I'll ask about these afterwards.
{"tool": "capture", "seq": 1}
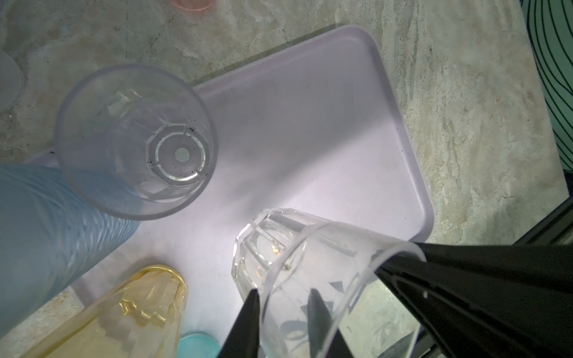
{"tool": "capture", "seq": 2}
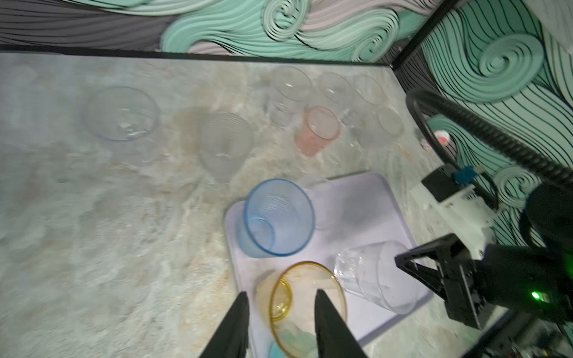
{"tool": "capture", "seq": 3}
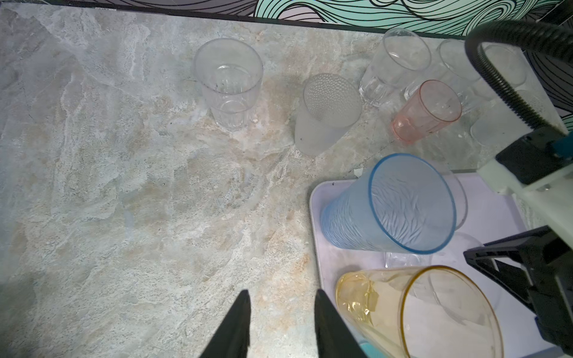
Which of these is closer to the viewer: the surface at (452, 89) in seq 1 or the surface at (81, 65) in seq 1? the surface at (81, 65) in seq 1
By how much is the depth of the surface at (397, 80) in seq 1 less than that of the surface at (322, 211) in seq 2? 5.8 inches
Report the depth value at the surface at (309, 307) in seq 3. 10.4 inches
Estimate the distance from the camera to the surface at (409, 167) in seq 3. 7.6 inches
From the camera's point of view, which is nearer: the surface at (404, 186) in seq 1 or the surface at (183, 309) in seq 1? the surface at (183, 309) in seq 1
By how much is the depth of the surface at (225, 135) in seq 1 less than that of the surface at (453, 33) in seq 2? 15.1 inches
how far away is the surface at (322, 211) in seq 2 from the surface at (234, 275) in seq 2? 7.8 inches
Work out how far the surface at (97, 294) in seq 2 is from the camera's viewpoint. 10.3 inches
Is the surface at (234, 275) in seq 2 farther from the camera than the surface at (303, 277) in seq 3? yes
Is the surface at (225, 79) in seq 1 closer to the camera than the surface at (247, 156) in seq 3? yes
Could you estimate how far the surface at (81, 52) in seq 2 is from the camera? 15.1 inches
